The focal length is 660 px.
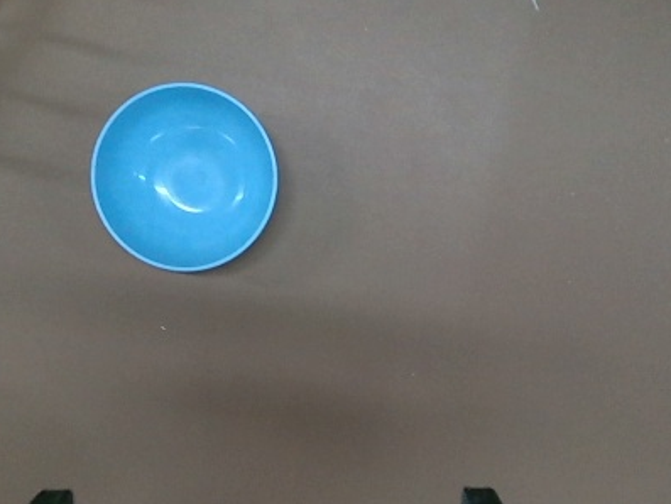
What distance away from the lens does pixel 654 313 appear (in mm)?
538

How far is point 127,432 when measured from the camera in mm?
539

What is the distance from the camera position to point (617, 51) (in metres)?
0.518

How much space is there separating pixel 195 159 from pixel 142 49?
0.098 m

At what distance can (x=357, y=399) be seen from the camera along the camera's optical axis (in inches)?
21.26

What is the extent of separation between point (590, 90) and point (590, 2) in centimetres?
6.7

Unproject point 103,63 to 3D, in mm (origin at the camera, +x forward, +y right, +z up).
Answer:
(511, -184, 149)

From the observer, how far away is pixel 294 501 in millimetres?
547

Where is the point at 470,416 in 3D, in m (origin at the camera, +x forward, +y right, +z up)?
(0.543, 0.111, -0.136)

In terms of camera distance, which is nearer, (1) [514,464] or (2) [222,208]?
(2) [222,208]

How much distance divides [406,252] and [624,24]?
0.805 ft

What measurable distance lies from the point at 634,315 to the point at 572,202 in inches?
4.19

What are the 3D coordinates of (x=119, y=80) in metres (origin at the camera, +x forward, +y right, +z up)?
(0.513, -0.172, 0.136)

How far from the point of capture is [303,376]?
1.763ft

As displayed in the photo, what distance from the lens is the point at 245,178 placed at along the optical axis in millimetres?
507

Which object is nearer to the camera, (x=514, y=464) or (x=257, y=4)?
(x=257, y=4)

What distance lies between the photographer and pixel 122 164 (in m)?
0.485

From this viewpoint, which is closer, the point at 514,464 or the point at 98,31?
the point at 98,31

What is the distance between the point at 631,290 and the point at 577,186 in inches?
3.75

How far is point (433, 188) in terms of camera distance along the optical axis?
0.525 m

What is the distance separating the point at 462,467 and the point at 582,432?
10.3cm
